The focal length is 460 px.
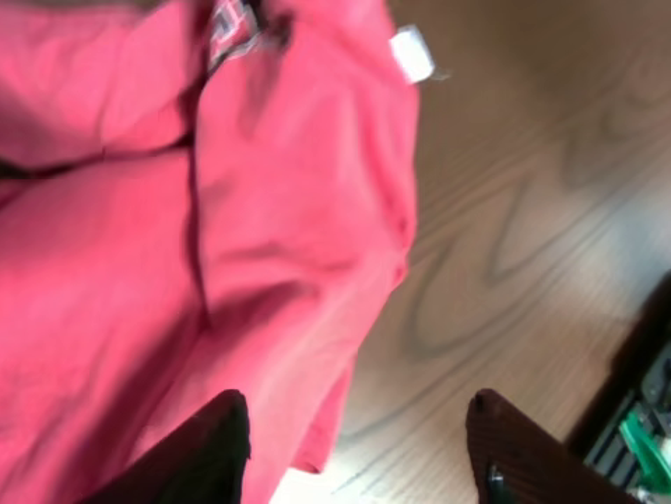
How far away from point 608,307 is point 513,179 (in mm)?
161

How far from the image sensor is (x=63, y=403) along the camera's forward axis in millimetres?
234

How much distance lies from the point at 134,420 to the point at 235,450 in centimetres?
18.6

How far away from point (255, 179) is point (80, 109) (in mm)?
101

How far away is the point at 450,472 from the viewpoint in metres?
0.321

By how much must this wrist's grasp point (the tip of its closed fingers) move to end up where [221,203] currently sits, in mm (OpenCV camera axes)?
(-70, -62, 173)

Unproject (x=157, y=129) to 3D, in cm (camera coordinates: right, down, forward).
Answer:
(-10.6, -7.3, 27.7)

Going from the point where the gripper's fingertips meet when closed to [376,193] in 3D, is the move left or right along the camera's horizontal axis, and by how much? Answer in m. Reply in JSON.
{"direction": "right", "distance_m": 0.023}

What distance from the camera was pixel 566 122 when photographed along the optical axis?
44.3 cm

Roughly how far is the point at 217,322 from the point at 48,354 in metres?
0.083

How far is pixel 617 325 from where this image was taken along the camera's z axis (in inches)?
16.71

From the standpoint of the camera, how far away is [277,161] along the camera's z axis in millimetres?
279

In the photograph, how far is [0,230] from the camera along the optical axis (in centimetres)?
23.7

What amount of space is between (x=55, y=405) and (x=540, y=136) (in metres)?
0.428

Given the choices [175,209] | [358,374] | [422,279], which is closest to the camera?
[175,209]

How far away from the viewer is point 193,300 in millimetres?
269

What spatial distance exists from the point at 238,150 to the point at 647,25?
0.572m

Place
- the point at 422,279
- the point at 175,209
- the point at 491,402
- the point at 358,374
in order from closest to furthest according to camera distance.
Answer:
the point at 491,402, the point at 175,209, the point at 358,374, the point at 422,279

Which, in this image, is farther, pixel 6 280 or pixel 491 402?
pixel 6 280

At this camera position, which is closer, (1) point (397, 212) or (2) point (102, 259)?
(2) point (102, 259)

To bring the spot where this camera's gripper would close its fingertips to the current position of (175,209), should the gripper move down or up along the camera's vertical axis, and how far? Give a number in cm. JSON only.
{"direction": "up", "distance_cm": 5.9}

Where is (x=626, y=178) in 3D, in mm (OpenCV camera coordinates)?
(316, -80, 472)

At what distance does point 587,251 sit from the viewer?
424 millimetres

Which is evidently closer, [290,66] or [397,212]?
[290,66]

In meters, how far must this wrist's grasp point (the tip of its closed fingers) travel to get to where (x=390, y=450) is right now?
0.234

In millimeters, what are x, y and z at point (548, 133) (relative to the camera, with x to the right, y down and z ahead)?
(207, -115, 428)

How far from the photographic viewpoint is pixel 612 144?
0.470 m
